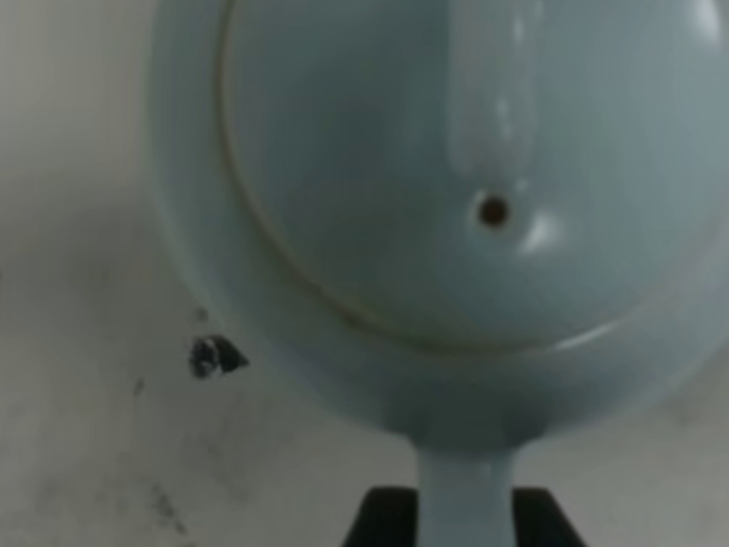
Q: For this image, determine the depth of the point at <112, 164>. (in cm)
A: Approx. 21.1 cm.
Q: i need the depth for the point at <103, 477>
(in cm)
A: Approx. 20.5 cm.
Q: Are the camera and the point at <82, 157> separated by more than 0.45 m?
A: No.
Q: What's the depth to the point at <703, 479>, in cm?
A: Approx. 18.6 cm.
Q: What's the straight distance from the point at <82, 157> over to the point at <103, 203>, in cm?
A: Approx. 1.0 cm.
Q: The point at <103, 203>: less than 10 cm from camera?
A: No.
